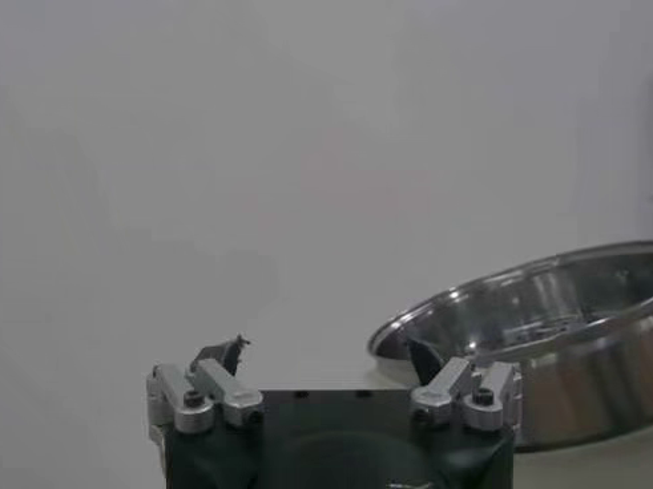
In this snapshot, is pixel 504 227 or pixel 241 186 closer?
pixel 241 186

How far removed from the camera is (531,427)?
305mm

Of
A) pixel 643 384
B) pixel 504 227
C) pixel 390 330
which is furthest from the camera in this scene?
pixel 504 227

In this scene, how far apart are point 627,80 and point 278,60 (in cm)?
72.6

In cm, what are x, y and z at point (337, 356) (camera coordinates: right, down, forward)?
(1.6, 17.6, 68.9)

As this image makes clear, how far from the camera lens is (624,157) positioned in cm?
89.6

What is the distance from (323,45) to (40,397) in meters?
0.684

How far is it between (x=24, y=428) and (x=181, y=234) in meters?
0.337

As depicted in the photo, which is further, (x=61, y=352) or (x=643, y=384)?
(x=61, y=352)

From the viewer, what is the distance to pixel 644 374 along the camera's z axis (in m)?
0.293

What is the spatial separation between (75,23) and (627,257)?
764mm

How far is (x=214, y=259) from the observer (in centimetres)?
65.0

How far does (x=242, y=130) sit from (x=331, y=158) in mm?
149

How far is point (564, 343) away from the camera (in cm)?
29.7

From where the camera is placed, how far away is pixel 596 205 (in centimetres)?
86.1

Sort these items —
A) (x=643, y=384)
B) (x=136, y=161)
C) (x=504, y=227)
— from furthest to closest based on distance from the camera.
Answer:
(x=504, y=227), (x=136, y=161), (x=643, y=384)

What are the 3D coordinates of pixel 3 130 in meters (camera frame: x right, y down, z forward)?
(-0.451, -0.158, 0.581)

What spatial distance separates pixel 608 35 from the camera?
0.922 meters

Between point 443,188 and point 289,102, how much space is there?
0.301 meters

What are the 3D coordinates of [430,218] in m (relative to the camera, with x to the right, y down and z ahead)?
(0.176, -0.044, 0.758)

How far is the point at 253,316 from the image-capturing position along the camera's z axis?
66.0 centimetres

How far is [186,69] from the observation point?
25.86 inches

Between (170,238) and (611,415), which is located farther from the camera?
(170,238)
